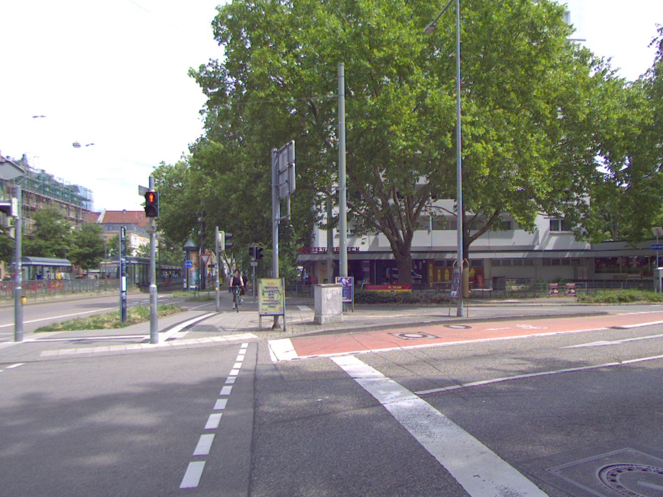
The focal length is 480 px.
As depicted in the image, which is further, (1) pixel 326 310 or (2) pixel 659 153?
(2) pixel 659 153

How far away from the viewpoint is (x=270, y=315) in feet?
39.2

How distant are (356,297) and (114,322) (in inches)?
540

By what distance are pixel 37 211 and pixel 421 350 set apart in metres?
76.6

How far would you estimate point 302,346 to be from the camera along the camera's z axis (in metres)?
9.69

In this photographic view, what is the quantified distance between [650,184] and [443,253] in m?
16.9

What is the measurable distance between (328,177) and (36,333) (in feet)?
85.1

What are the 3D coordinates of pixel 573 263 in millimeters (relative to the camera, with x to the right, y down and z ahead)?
(22861, 1401, 44758)

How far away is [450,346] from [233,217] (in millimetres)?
41866

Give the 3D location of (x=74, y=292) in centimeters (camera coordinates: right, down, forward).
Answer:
(-1826, 301, 3410)

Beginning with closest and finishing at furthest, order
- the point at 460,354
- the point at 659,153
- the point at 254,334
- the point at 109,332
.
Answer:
the point at 460,354 < the point at 254,334 < the point at 109,332 < the point at 659,153

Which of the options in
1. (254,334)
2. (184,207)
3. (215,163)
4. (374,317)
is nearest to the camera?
(254,334)

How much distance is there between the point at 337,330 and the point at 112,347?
501 cm

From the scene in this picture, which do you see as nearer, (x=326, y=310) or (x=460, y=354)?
(x=460, y=354)

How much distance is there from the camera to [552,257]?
45.6 m

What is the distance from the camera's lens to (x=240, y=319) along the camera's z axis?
1347 centimetres

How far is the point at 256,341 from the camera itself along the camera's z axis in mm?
10213

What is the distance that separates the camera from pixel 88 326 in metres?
13.5

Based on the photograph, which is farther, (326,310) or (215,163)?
(215,163)

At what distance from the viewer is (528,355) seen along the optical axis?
8.31m

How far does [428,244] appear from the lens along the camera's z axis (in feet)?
144

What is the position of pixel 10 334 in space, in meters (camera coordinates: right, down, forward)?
(-8.10, 2.10, 12.08)

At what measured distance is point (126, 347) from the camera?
9687mm
